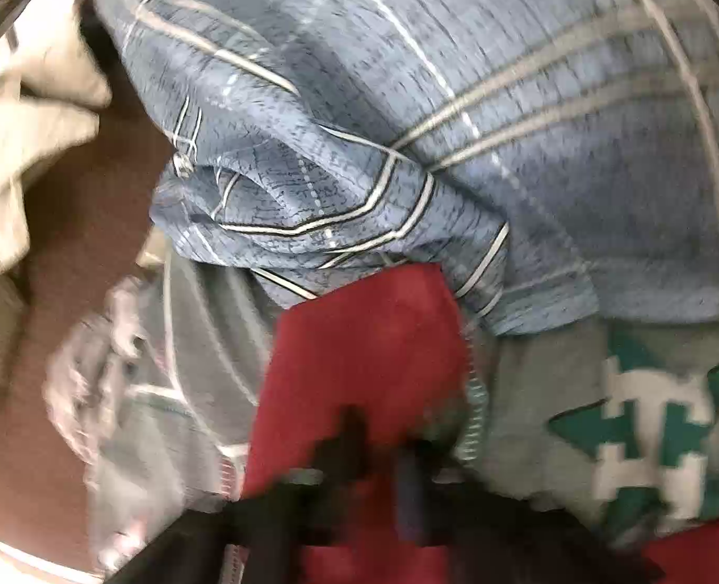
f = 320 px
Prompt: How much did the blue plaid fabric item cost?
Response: The photo doesn't show a price, so I can't tell.

Prompt: How far back from the spot located at (470, 128) is the red garment located at (365, 359) along the optical axis? (Unit: centimetres)
Response: 2.4

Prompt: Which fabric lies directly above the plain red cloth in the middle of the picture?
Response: The blue plaid fabric lies directly above it.

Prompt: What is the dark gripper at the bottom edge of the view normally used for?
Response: Grasping and picking things up

Prompt: What depth would a depth sensor at the camera report for the spot at pixel (238, 240)? (Unit: centimetres)
Response: 11.9

